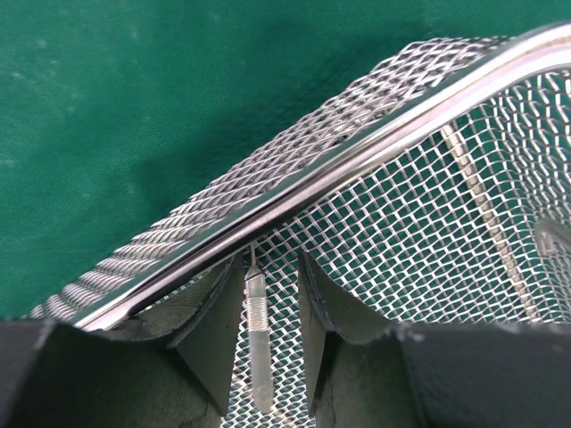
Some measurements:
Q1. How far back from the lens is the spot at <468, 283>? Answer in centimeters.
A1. 17.7 centimeters

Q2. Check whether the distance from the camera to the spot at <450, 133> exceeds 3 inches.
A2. Yes

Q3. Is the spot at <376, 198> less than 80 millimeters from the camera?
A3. No

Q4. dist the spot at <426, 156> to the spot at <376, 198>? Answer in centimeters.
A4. 2.7 centimeters

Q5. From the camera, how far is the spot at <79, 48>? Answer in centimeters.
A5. 11.3 centimeters

